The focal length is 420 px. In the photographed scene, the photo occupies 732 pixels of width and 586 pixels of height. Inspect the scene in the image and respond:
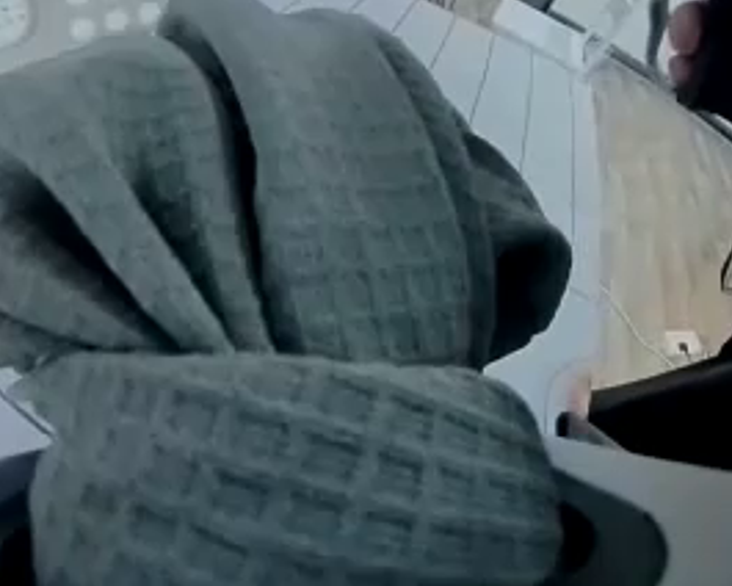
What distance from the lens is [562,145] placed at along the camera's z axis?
1.614ft

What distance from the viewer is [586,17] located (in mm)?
2603

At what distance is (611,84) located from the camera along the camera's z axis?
246.9cm

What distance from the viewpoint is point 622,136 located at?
85.14 inches

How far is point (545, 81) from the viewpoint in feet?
1.845

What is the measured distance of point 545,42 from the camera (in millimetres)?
1421

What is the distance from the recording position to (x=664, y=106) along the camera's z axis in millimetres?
2641
